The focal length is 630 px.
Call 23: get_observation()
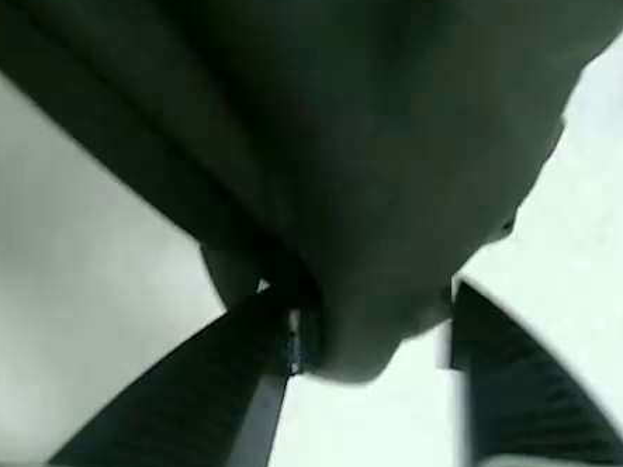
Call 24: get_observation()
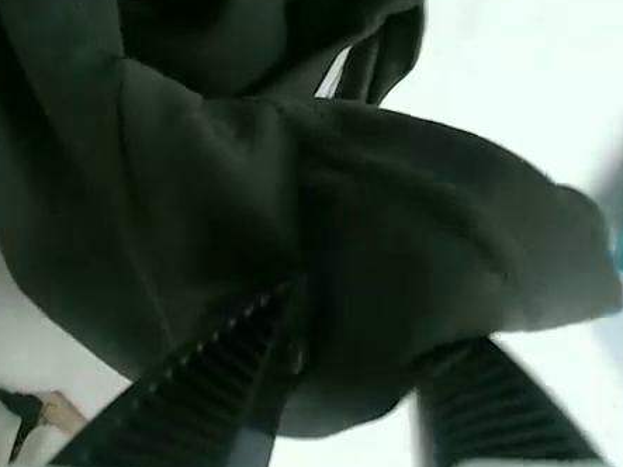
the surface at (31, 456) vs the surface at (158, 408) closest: the surface at (158, 408)
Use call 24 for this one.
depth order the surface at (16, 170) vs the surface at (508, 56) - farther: the surface at (508, 56)
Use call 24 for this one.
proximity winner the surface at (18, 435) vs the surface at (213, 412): the surface at (213, 412)
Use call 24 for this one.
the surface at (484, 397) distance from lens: 0.10 m
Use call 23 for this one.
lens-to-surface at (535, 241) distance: 0.16 m
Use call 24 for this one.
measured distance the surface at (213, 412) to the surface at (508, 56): 0.16 m
